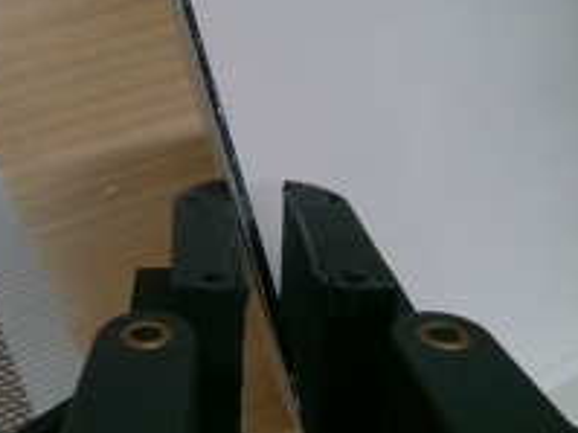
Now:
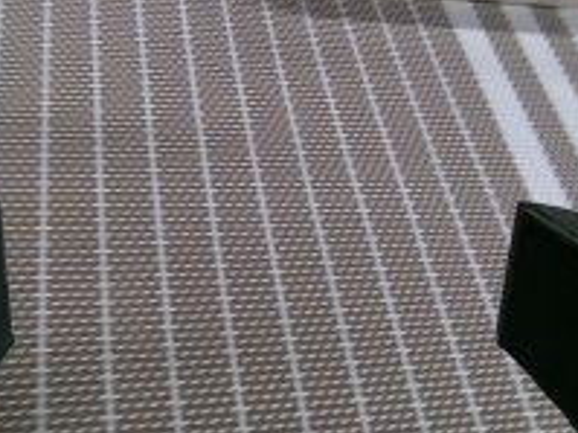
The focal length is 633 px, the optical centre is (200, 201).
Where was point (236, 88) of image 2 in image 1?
out of view
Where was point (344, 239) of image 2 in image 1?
out of view
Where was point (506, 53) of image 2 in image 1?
out of view
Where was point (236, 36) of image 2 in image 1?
out of view
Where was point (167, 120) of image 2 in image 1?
out of view
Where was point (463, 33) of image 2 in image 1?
out of view
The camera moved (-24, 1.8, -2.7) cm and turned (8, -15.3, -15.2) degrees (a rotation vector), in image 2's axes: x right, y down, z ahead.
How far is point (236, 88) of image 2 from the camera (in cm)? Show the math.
Same point in image 1: out of view, so can't triangulate
Depth by eye ~ 17.0 cm
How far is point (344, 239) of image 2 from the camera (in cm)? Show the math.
Same point in image 1: out of view, so can't triangulate
Depth by eye ~ 15.0 cm
